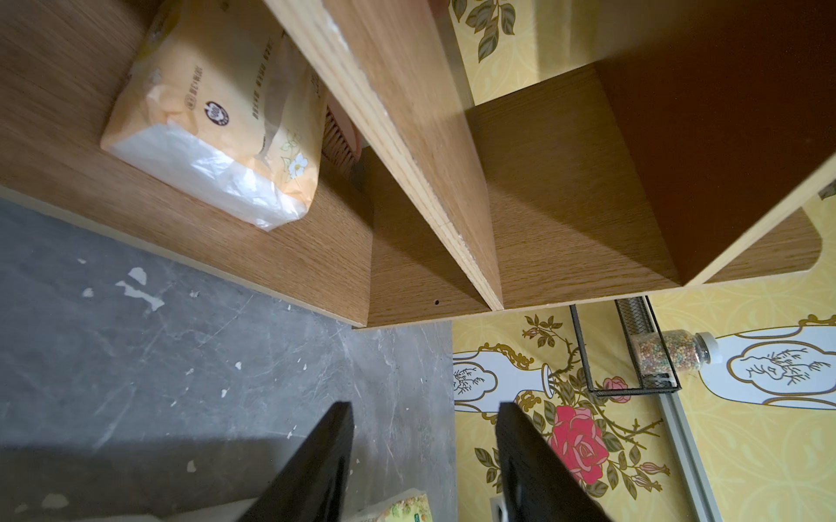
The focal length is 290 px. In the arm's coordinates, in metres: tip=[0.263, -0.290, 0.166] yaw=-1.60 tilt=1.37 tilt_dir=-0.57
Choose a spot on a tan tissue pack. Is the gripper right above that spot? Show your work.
Tan tissue pack: at (216, 122)
Spot straight below the gripper: (124, 425)
Gap right in the image ≈ -0.050 m, after correcting for the viewing angle (in raw pixels, the point is right of the landing spot)
Gap up in the image ≈ 0.122 m
Image right, in the arm's axes = (cos(yaw), sin(yaw)) = (cos(-1.60), sin(-1.60)) = (-0.029, -1.000)
Image up, in the arm's axes = (-sin(yaw), cos(yaw)) = (1.000, -0.029)
Move = gap right × image right + gap up × image up = -0.050 × (-0.029, -1.000) + 0.122 × (1.000, -0.029) = (0.123, 0.046) m
New position = tip + move = (0.263, -0.290) + (0.123, 0.046) = (0.386, -0.244) m
Length of the move = √(0.123² + 0.046²) = 0.131 m
Lined up (within 0.02 m)? 0.131 ≥ 0.02, so no
